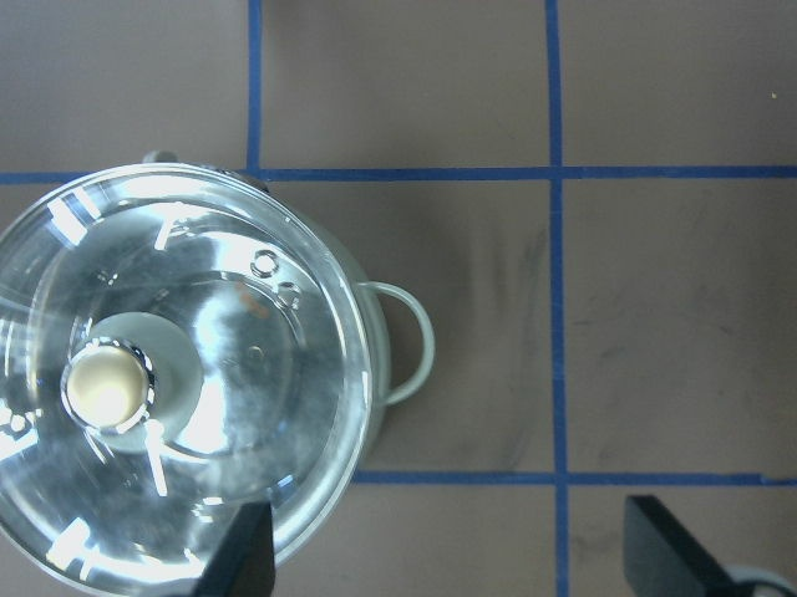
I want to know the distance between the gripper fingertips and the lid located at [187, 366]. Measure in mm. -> 179 mm
